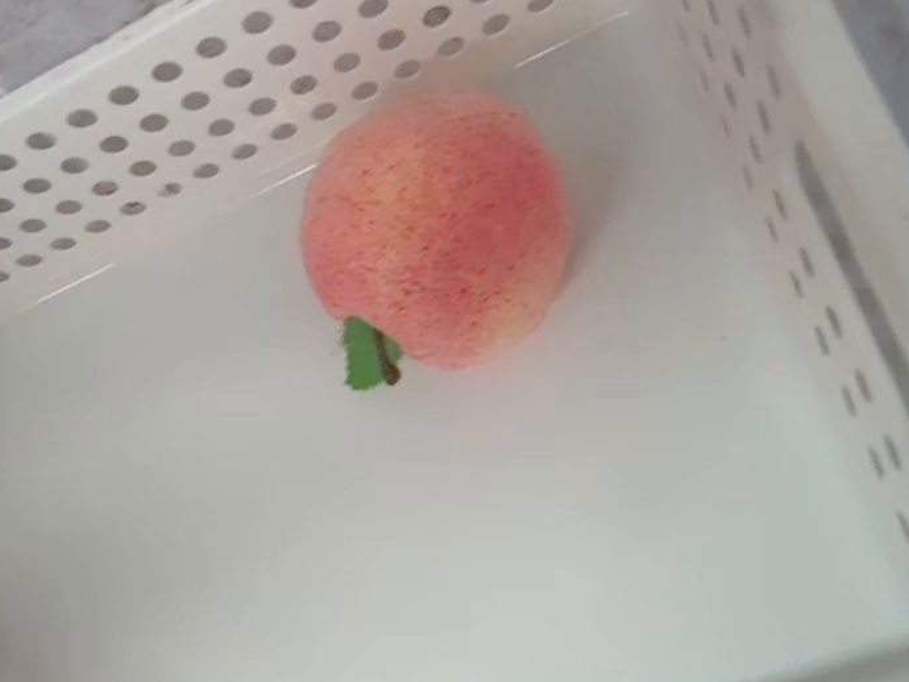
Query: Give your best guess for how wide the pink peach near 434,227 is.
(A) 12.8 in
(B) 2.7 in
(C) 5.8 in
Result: B
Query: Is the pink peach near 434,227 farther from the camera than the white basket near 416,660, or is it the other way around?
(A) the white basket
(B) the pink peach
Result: A
